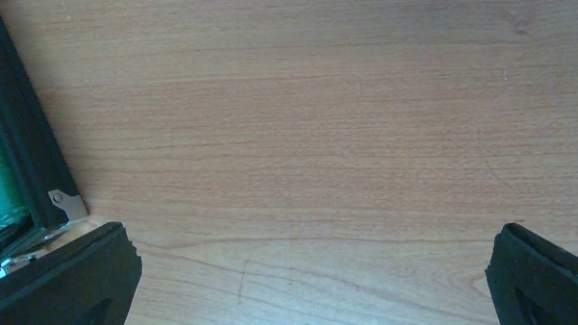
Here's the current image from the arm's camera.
The distance from the fingertips to the latch at <60, 202> is 198 millimetres.
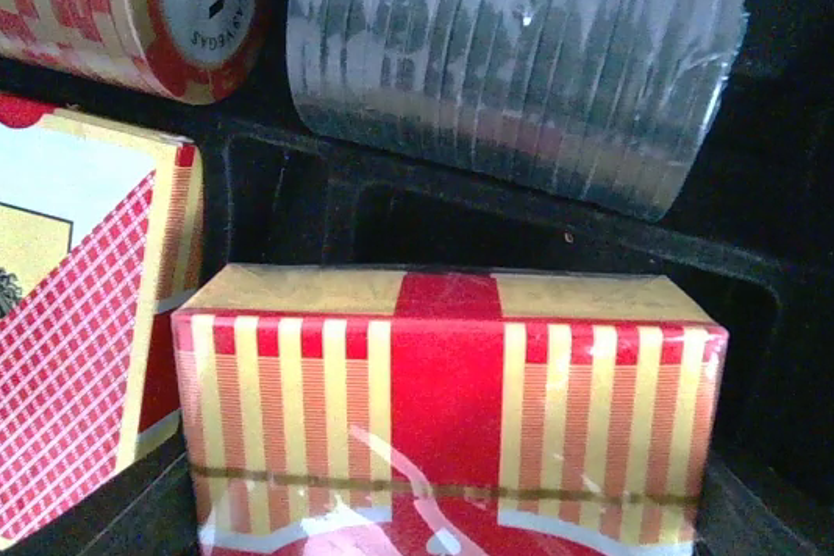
The distance from the fingertips to the red-and-gold striped card box at <447, 452> is 25 millimetres.
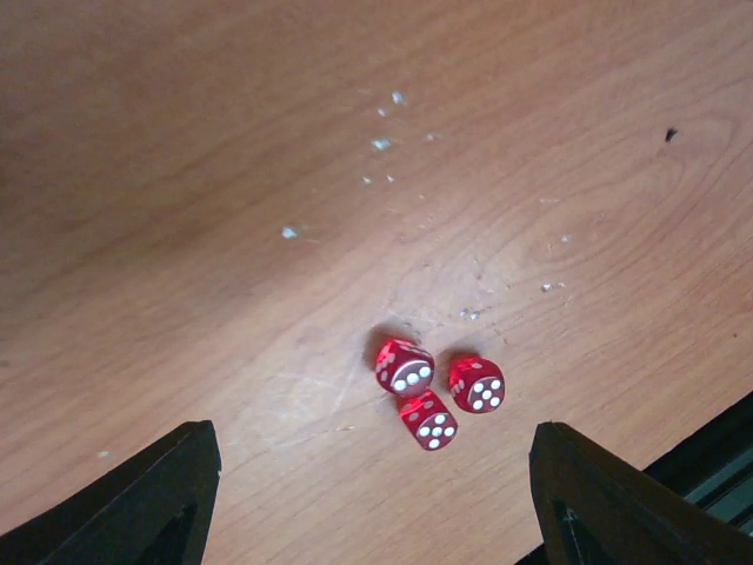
The distance from the fingertips to the black rail at <718, 470> is 239 millimetres.
